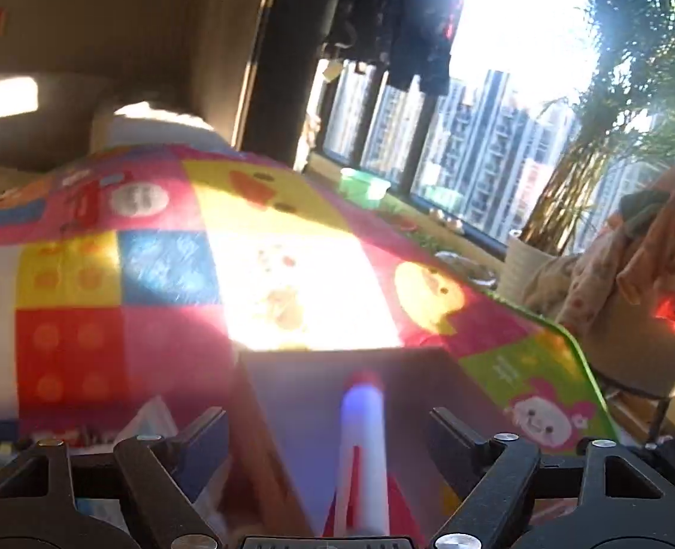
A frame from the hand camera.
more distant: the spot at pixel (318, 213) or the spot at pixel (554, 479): the spot at pixel (318, 213)
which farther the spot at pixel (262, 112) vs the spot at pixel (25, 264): the spot at pixel (262, 112)
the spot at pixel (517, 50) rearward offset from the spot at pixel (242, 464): 187.5 centimeters
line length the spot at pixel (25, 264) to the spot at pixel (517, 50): 258.6 centimeters
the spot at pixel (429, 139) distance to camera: 300.9 centimeters
